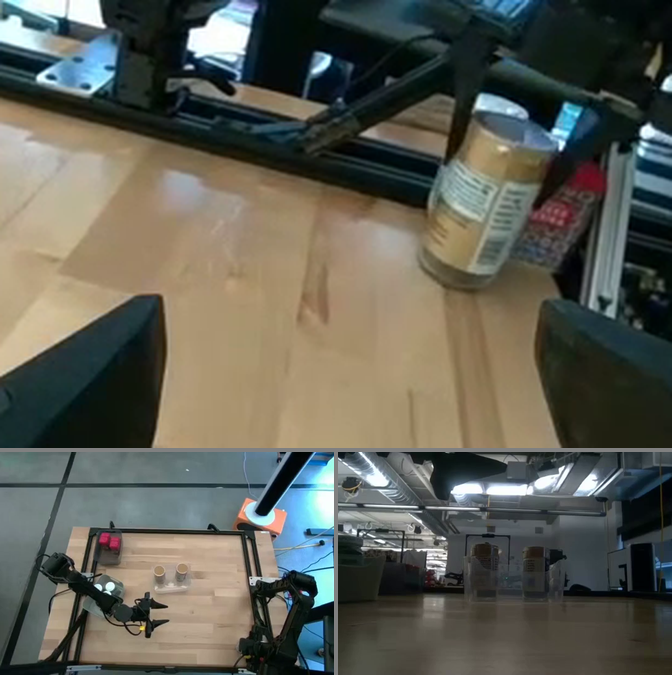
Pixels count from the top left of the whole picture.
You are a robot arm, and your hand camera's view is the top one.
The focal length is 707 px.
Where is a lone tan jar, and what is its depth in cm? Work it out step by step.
Position in the image: (492, 199)
Edge pixels: (443, 284), (517, 118)
Apparent size = √((517 − 443)² + (284 − 118)²) = 182 px
Physical size ≈ 12.1 cm
Depth = focal length × physical size / apparent size = 707 × 12.1 / 182 = 47.0 cm
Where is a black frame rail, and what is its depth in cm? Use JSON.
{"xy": [218, 125], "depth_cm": 58.0}
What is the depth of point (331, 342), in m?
0.405
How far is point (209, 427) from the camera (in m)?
0.331
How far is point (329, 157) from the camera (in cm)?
58.2
